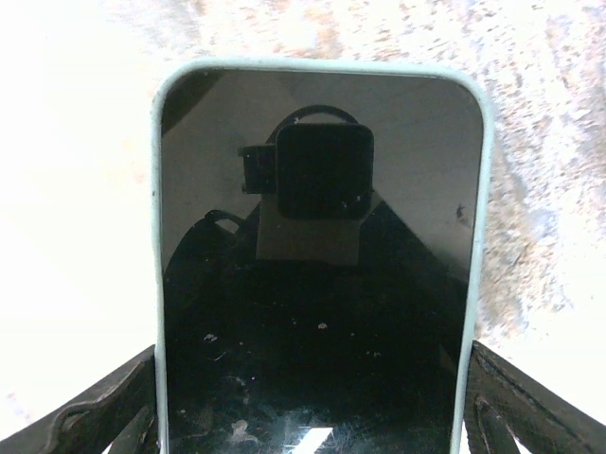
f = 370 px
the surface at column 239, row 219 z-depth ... 0.080m.
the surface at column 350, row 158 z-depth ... 0.079m.
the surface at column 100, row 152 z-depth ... 0.132m.
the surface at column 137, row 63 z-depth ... 0.119m.
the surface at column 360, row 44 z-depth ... 0.096m.
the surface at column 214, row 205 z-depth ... 0.079m.
